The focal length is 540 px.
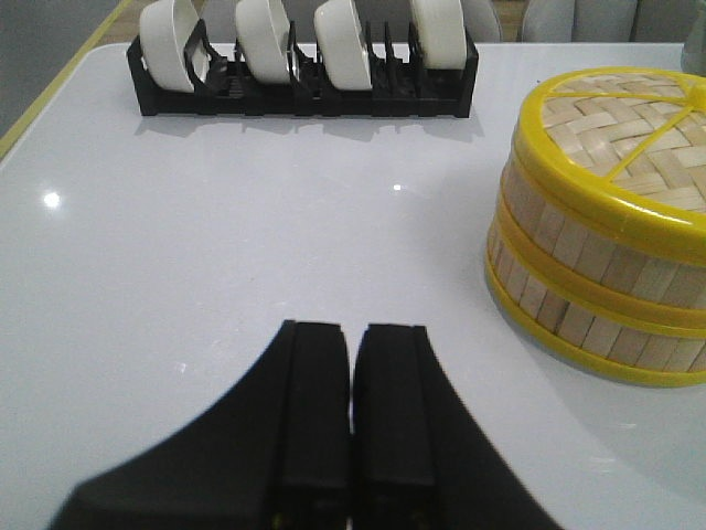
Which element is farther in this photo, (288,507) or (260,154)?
(260,154)

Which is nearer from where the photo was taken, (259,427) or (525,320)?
(259,427)

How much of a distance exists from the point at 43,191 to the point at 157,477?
1.855 ft

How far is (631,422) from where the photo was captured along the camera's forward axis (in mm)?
370

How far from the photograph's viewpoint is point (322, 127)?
2.151ft

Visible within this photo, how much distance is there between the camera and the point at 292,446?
80 mm

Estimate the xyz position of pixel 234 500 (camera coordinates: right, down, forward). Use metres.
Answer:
(-0.014, 0.030, 0.064)

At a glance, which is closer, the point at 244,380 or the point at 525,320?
the point at 244,380

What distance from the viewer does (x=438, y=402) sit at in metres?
0.091

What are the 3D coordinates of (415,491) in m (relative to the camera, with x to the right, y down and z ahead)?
(0.008, 0.034, 0.073)

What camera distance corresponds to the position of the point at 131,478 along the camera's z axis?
0.066 metres

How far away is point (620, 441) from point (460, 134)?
0.392 meters

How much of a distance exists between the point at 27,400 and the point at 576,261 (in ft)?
1.254

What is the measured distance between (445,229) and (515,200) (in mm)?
125

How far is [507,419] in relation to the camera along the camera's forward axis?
37.0cm

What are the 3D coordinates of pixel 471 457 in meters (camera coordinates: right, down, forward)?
(0.017, 0.031, 0.078)

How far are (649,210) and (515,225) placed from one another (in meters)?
0.103

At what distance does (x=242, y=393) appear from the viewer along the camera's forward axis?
0.087 metres

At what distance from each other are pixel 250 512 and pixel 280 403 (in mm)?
24

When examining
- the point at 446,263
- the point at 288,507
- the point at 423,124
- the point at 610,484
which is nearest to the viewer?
the point at 288,507

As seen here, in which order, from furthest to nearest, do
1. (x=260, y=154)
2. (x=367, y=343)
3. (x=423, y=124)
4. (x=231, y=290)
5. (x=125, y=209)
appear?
(x=423, y=124), (x=260, y=154), (x=125, y=209), (x=231, y=290), (x=367, y=343)

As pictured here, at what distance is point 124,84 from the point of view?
0.724m

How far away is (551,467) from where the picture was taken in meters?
0.346
